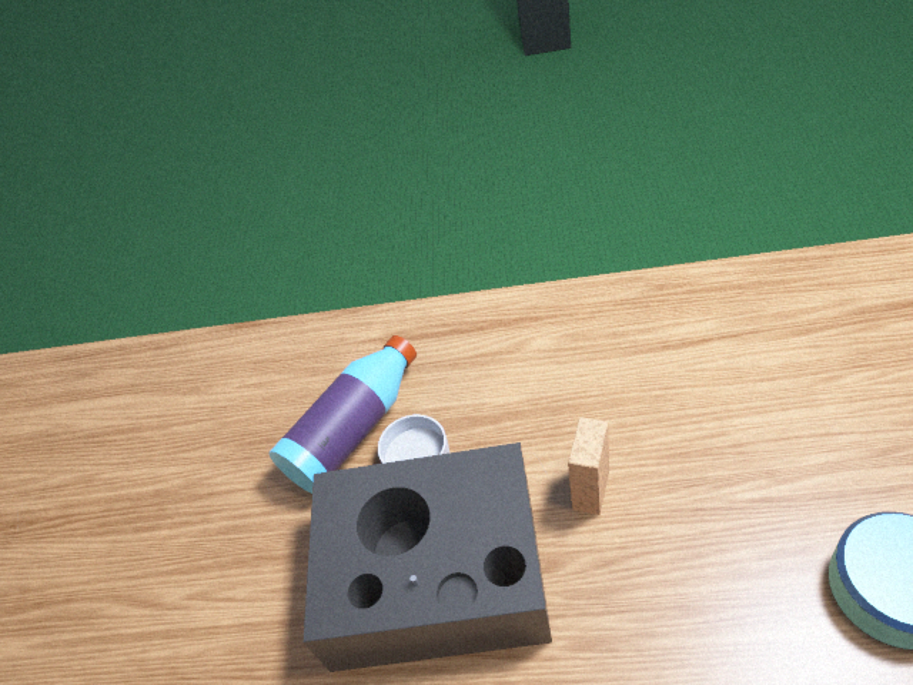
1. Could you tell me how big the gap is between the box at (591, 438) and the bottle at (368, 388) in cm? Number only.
17
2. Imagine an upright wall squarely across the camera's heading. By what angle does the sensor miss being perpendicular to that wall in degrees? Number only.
42
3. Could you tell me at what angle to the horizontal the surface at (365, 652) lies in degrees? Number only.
90
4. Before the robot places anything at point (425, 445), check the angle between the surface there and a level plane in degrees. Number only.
0
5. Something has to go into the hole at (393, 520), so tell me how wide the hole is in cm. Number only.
5
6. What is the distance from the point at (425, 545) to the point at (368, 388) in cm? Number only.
17
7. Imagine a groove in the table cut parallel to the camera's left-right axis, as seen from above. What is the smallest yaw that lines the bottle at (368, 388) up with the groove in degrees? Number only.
55
